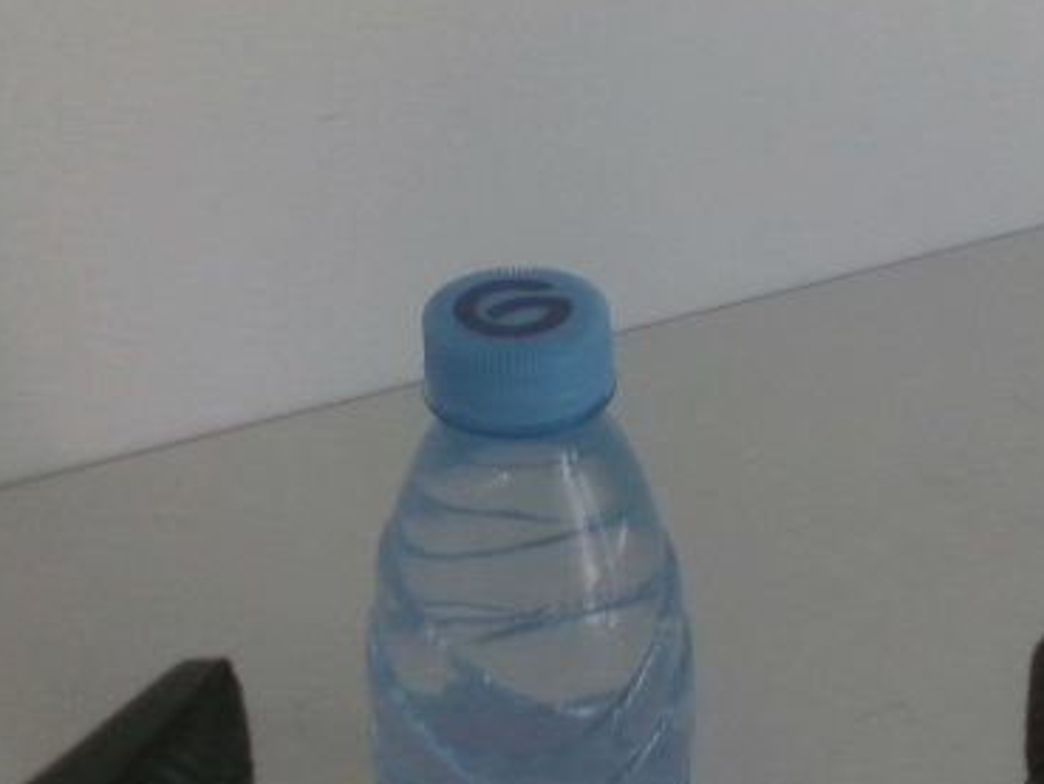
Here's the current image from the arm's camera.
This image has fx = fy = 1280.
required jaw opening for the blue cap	0.031 metres
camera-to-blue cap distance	0.212 metres
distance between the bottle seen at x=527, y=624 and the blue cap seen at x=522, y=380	0.046 metres
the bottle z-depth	0.227 metres
